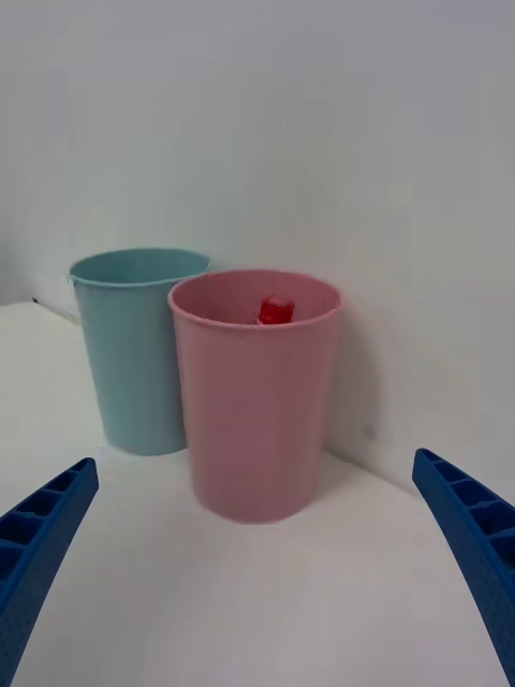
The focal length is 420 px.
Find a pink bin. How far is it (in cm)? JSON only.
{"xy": [254, 415], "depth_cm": 36.9}
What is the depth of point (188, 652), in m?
0.319
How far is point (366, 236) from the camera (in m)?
0.410
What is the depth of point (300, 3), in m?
0.375
